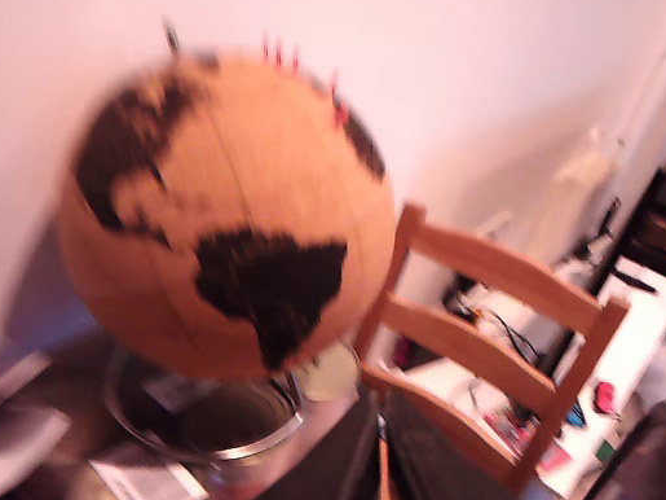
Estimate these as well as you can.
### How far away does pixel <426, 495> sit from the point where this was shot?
0.084 metres.

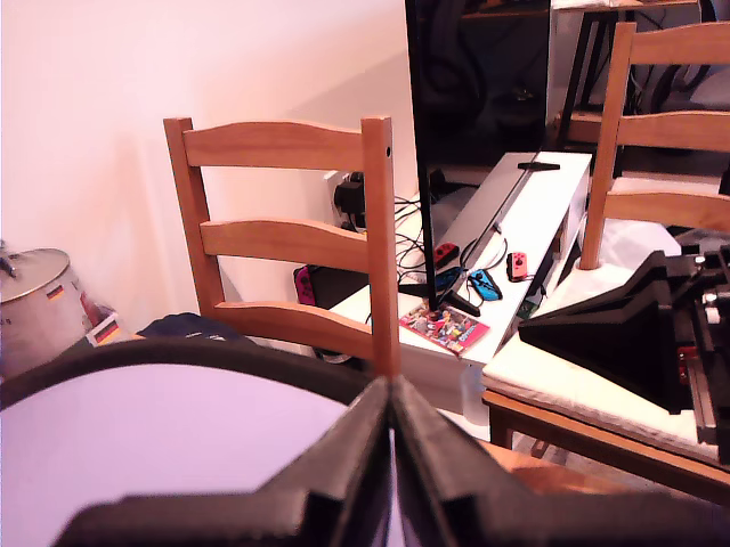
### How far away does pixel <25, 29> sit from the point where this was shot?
0.581 metres.

